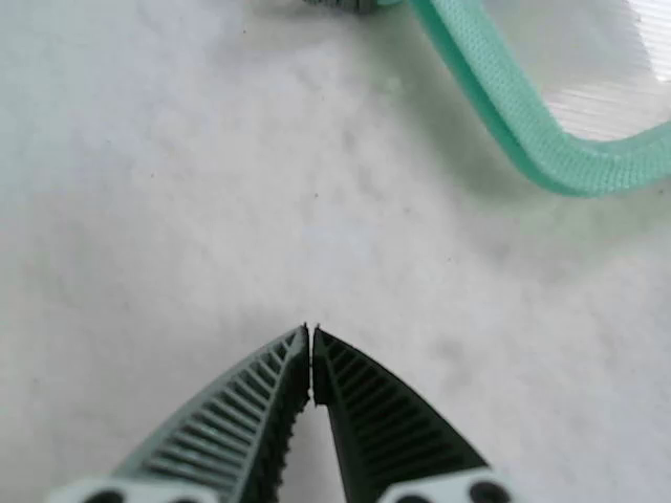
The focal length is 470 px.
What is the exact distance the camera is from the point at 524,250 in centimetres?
17.6

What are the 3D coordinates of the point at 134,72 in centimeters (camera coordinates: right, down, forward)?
(-8.2, -7.4, 19.4)

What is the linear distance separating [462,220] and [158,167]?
12.0 centimetres

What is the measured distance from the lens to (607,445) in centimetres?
16.3

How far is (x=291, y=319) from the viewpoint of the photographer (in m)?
0.17

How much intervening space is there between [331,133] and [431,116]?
0.04 m

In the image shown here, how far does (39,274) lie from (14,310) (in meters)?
0.02

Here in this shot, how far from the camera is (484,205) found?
7.06 inches

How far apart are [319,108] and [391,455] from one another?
13.5cm

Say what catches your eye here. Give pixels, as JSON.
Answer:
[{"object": "pouch", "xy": [493, 95]}]

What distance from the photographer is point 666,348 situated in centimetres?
16.6

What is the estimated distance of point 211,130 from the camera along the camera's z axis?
0.614 ft

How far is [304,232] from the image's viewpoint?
0.589 feet

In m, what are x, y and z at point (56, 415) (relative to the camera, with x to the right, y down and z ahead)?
(-0.106, 0.061, 0.179)

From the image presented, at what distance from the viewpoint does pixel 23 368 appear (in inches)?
7.25
